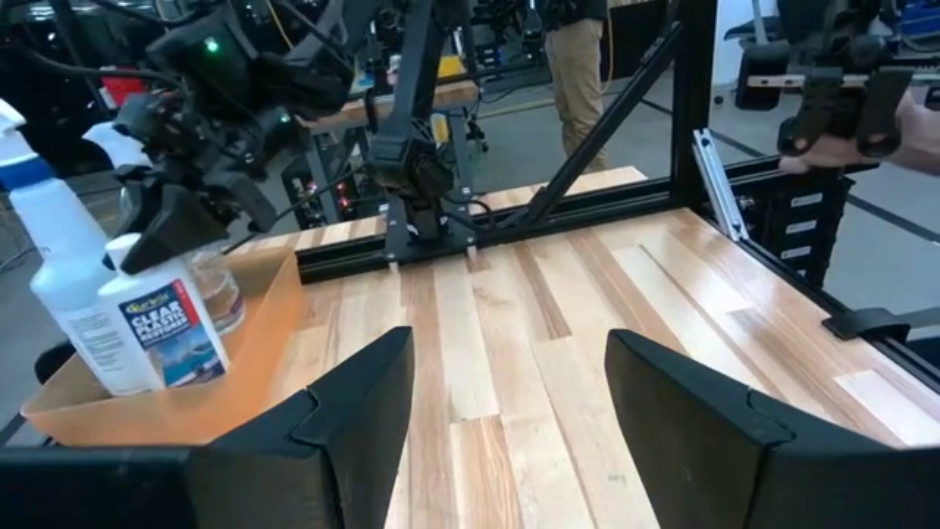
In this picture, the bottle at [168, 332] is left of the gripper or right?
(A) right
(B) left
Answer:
B
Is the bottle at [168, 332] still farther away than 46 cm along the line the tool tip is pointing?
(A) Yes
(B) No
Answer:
B
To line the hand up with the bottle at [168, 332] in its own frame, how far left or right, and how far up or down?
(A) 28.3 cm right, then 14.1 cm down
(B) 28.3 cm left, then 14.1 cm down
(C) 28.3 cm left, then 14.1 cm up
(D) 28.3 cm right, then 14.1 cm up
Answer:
B
